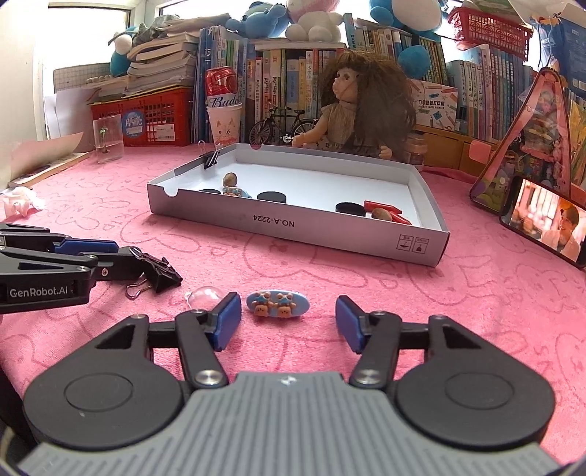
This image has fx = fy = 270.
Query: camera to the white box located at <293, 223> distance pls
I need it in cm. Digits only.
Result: 23.4
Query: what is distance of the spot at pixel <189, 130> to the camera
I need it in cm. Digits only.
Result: 61.9
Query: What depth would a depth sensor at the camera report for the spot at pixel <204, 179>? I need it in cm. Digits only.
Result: 36.7
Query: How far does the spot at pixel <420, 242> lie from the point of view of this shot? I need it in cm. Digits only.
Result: 21.1
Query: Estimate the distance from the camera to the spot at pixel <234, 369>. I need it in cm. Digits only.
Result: 13.2
